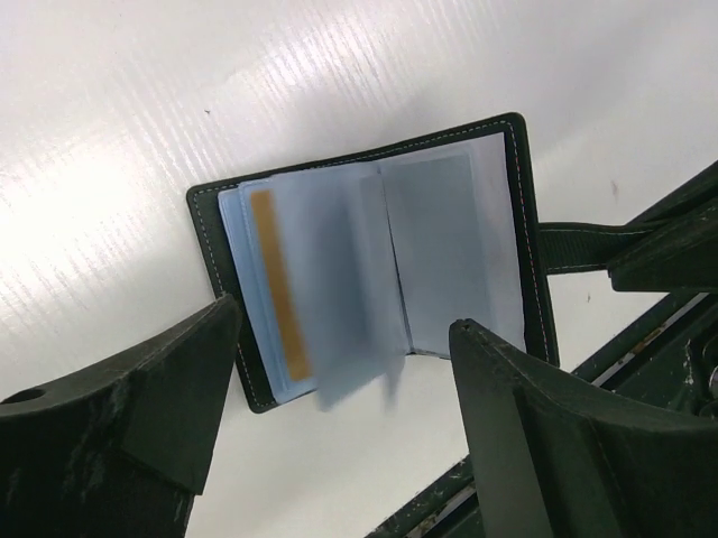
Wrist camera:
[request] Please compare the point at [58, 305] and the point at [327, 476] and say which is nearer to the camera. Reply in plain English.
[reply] the point at [58, 305]
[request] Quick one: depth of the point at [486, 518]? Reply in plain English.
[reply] Maybe 11.0 centimeters.
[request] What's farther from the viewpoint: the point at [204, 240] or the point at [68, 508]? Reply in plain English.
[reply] The farther one is the point at [204, 240].
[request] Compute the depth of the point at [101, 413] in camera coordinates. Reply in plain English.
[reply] Around 7.4 centimeters.
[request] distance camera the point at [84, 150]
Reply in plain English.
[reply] Its depth is about 16.8 centimeters.
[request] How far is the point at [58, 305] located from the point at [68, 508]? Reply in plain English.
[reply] Just about 13.2 centimeters.
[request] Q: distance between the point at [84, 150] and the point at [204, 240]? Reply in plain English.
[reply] The distance is about 5.5 centimeters.
